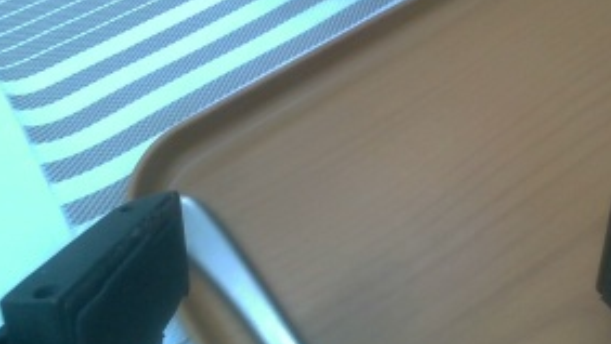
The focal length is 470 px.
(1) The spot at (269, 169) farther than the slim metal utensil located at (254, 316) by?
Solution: 3.0 cm
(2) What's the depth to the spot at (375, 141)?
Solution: 18.4 cm
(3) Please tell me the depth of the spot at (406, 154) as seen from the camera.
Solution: 18.0 cm
